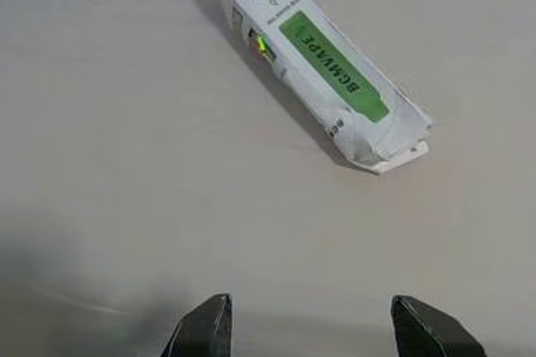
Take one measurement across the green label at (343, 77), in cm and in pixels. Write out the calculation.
Real size ≈ 7.4 cm
Endpoints: (288, 20), (382, 117)
Size in pixels = √((382 - 288)² + (117 - 20)²) = 135 px
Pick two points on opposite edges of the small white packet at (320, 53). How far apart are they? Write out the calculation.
Real size ≈ 3.9 cm
Endpoints: (289, 85), (341, 33)
Size in pixels = √((341 - 289)² + (85 - 33)²) = 74 px
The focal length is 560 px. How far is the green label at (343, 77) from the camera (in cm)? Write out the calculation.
Depth = focal length × real size / size in pixels = 560 × 7.4 / 135 = 30.7 cm
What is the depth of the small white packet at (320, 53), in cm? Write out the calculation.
Depth = focal length × real size / size in pixels = 560 × 3.9 / 74 = 29.5 cm
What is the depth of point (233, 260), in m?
0.296
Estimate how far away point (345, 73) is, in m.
0.291
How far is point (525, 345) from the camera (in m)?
0.286
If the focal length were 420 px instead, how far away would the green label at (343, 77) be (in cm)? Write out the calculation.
Depth = focal length × real size / size in pixels = 420 × 7.4 / 135 = 23.0 cm
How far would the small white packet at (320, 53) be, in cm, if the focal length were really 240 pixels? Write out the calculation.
Depth = focal length × real size / size in pixels = 240 × 3.9 / 74 = 12.6 cm
